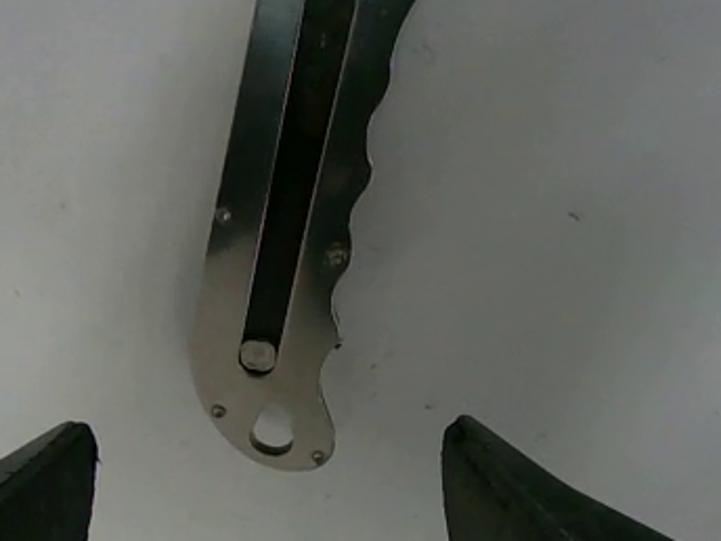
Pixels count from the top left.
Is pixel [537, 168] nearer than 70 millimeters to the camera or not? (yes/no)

No.

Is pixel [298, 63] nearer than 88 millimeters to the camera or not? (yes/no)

No.

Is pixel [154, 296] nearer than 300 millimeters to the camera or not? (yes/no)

Yes.

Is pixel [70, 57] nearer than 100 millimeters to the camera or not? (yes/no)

No.

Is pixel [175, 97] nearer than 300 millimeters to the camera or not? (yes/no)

Yes.

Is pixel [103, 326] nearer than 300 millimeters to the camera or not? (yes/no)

Yes.

